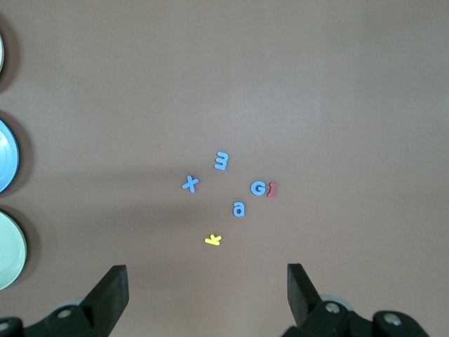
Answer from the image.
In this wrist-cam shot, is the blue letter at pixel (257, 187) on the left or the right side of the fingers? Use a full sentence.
To reach the blue letter at pixel (257, 187), the hand has to go right.
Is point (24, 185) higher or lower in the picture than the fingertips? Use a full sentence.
In the picture, point (24, 185) appears higher than the fingertips.
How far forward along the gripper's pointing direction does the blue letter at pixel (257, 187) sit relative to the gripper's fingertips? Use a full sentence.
The blue letter at pixel (257, 187) lies ahead of the gripper tips, along the gripper axis, by 43.2 centimeters.
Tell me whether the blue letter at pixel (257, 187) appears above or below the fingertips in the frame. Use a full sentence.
The blue letter at pixel (257, 187) appears above the fingertips in the frame.
